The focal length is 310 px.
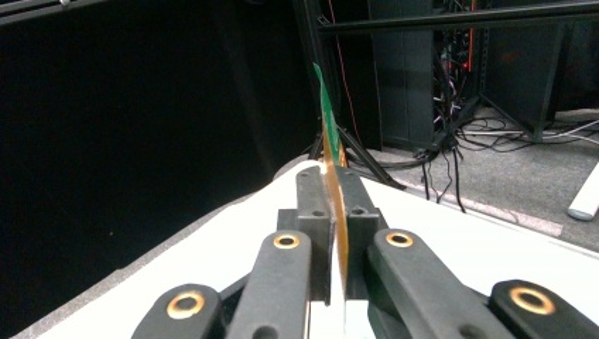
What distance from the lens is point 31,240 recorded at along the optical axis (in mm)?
894

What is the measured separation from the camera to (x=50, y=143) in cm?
85.5

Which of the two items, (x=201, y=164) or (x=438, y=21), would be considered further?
(x=201, y=164)

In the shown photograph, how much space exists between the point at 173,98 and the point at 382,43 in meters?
0.986

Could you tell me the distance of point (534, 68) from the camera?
129.5cm

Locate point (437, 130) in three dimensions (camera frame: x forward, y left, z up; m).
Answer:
(1.611, -0.727, 0.203)

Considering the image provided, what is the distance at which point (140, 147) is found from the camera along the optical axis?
39.48 inches

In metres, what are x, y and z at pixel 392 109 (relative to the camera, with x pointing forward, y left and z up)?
(1.613, -0.489, 0.314)

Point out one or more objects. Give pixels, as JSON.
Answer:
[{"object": "packet", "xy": [329, 141]}]

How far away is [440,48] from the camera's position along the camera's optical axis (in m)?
1.583

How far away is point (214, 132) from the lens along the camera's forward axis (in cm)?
114.5

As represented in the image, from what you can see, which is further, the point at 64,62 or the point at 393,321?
the point at 64,62

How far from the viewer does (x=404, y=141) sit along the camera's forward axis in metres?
1.667

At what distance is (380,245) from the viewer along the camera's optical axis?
68mm

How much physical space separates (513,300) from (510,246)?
35.5 centimetres

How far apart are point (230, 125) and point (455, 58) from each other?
1.314 m

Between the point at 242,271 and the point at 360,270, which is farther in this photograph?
the point at 242,271

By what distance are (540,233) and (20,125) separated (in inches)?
64.93
